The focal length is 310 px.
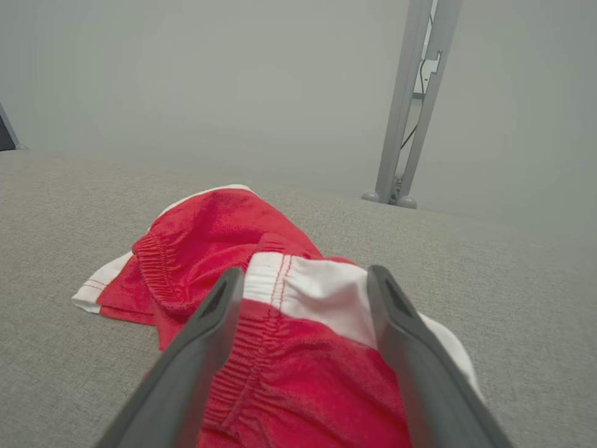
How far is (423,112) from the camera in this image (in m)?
0.560

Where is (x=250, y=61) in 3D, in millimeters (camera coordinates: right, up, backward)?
(-89, 298, -588)

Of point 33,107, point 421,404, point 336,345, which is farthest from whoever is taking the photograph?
point 33,107

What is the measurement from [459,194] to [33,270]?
0.657 metres

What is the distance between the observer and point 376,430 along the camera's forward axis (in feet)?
0.307

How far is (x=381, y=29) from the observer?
0.508m

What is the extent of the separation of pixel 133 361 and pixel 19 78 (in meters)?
0.912

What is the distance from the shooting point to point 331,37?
1.750ft

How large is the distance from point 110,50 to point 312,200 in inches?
23.30

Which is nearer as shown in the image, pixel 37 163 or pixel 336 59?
pixel 37 163

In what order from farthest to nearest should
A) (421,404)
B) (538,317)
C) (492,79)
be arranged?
(492,79)
(538,317)
(421,404)

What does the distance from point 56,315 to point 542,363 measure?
31.3cm

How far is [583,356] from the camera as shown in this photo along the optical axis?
185 millimetres

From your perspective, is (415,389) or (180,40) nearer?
(415,389)

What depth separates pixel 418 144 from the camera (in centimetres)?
59.1

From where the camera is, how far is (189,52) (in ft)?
1.999

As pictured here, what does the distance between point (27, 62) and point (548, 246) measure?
104.1cm

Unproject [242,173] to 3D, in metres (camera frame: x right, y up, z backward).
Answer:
(-0.130, 0.114, -0.718)

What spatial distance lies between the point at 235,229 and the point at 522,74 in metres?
0.530

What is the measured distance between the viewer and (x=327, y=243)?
275 mm

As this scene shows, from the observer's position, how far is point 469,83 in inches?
20.24

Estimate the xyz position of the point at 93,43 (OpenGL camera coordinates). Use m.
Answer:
(-0.420, 0.369, -0.648)
